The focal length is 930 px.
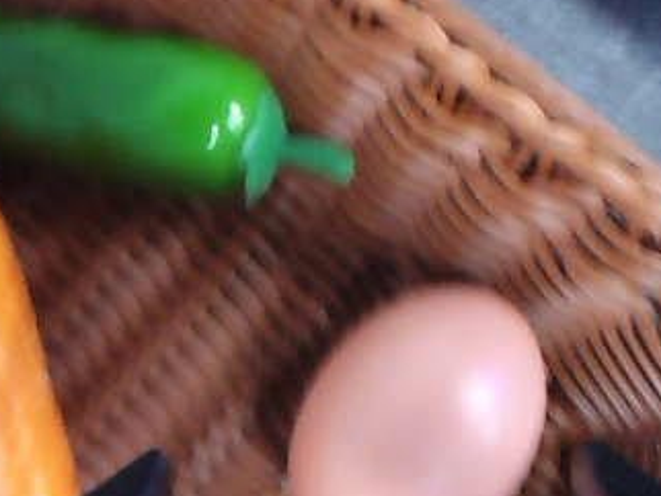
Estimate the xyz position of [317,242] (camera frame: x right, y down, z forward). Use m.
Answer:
(-0.003, -0.001, 0.217)

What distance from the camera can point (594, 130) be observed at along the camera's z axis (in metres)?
0.167

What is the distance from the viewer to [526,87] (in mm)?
167

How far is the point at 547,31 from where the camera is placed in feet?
0.775

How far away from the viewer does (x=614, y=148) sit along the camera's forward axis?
0.166 m

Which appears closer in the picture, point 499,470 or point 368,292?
point 499,470

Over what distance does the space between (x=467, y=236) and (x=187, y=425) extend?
76mm

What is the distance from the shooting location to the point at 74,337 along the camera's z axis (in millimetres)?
211

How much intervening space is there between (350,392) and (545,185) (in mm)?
54

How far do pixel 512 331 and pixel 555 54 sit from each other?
88 millimetres

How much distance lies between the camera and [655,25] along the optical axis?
23.6 cm

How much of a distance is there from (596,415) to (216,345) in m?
0.086

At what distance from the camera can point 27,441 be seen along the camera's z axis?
0.568 ft

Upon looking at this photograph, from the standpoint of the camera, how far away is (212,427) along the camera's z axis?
211mm

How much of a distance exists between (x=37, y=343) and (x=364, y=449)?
0.069 m

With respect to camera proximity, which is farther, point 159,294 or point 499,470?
point 159,294

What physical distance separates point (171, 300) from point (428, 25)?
0.287 ft

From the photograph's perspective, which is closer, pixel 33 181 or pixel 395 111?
pixel 395 111

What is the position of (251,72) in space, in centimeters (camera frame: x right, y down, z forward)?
(-1.6, -3.5, 18.9)

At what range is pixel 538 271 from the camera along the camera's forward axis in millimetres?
188

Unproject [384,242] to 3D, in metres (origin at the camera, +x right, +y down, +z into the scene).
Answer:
(0.012, -0.001, 0.210)
